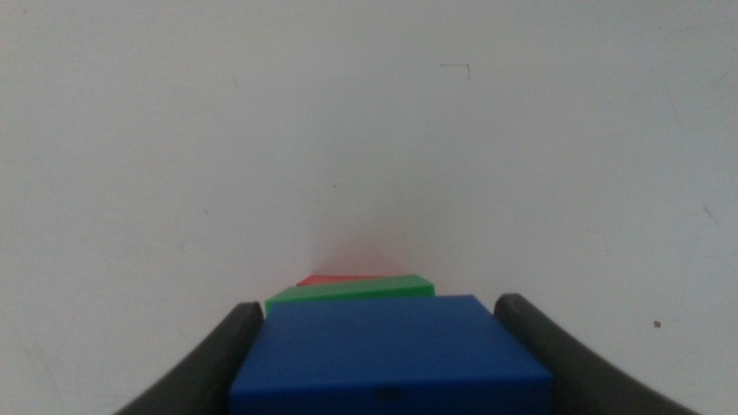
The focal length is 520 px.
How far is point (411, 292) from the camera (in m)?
0.224
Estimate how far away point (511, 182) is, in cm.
25.7
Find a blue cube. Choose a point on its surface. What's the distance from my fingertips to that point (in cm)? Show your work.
Where the fingertips would meet: pixel (385, 343), depth ≈ 11.9 cm
Blue cube: pixel (413, 355), depth ≈ 10.2 cm
Ahead = object depth - fingertip depth = 10.2 - 11.9 = -1.7 cm
Right of the fingertips ≈ 0.5 cm
Down from the fingertips ≈ -0.2 cm
Total distance = √(ahead² + right² + down²) = √((-1.7)² + 0.5² + (-0.2)²) = 1.8 cm
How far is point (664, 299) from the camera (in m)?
0.256
